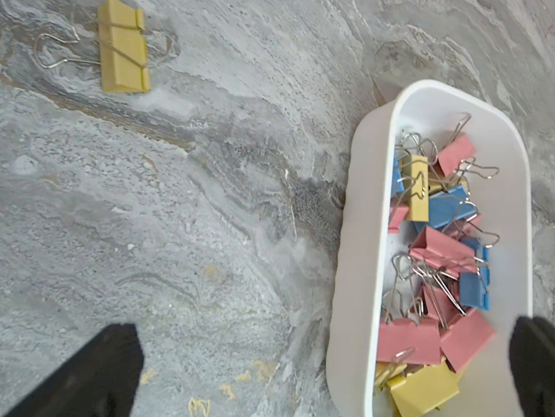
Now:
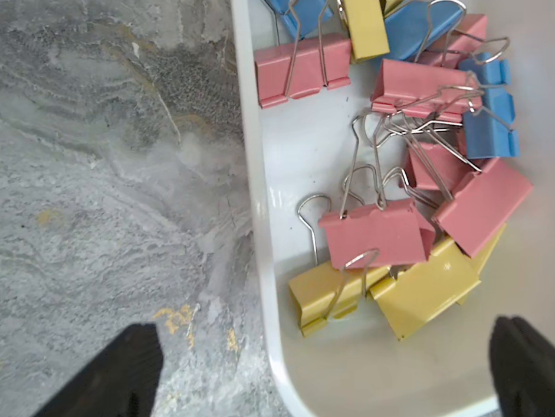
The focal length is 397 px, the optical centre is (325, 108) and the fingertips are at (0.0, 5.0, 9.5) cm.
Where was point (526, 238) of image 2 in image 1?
[484, 370]
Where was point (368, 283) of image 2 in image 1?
[389, 376]
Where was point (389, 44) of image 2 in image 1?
[428, 216]
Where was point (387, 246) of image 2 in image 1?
[415, 349]
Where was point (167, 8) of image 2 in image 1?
[308, 153]
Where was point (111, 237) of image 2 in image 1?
[242, 297]
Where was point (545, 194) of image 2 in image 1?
[501, 341]
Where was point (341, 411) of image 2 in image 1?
out of view
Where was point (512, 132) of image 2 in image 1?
[487, 293]
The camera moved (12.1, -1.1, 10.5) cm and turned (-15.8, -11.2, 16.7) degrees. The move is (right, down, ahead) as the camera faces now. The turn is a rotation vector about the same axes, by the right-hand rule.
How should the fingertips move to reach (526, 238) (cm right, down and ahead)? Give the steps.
Match in image 1: (484, 370)
Lens distortion: small
Corrected for the turn = (484, 370) rotated by (15.8, 11.2, -16.7) degrees = (612, 191)
Disparity in x = 612 − 526 = 86 px
Pixels from centre = 612 − 325 = 287 px
Depth = (focal length × move right − pixels from centre × move ahead) / disparity = (397 × 12.1 − 287 × 10.5) / 86 = (4803.7 − 3013.5) / 86 = 1790.2 / 86 = 20.8 cm
Right of the camera ≈ 10.6 cm
Down from the camera ≈ 6.4 cm
Offset = (right, down, depth) − fingertips = (10.6, 6.4, 20.8) − (0.0, 5.0, 9.5) = (10.6, 1.4, 11.3) cm
Is that point where the fingertips would close? no
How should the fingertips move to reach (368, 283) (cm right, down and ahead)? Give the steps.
Match in image 1: (389, 376)
Lens distortion: small
Corrected for the turn = (389, 376) rotated by (15.8, 11.2, -16.7) degrees = (514, 214)
Disparity in x = 514 − 368 = 146 px
Pixels from centre = 514 − 325 = 189 px
Depth = (focal length × move right − pixels from centre × move ahead) / disparity = (397 × 12.1 − 189 × 10.5) / 146 = (4803.7 − 1984.5) / 146 = 2819.2 / 146 = 19.3 cm
Right of the camera ≈ 2.1 cm
Down from the camera ≈ 7.9 cm
Offset = (right, down, depth) − fingertips = (2.1, 7.9, 19.3) − (0.0, 5.0, 9.5) = (2.1, 2.9, 9.8) cm
Is that point where the fingertips would close? no
